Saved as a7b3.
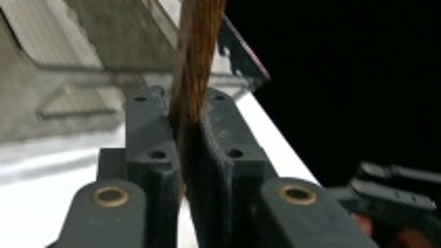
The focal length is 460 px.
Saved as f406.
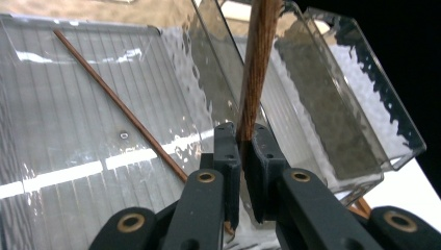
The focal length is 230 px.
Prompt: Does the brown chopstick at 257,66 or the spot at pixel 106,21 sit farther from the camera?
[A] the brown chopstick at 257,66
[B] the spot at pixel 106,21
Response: B

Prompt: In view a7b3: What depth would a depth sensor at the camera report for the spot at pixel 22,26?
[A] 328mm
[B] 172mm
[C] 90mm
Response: A

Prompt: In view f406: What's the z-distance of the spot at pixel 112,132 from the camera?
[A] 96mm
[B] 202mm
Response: B

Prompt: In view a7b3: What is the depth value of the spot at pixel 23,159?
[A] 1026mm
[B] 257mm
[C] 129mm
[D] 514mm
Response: B

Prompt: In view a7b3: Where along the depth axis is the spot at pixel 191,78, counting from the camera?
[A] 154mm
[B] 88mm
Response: B

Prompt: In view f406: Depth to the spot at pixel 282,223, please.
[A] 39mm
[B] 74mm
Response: B

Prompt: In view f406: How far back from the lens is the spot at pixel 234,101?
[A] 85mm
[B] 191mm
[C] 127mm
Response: B

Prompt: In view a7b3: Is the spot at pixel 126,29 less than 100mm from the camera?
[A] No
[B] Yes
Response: A

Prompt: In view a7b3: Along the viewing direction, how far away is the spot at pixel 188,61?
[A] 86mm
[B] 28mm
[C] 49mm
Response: A

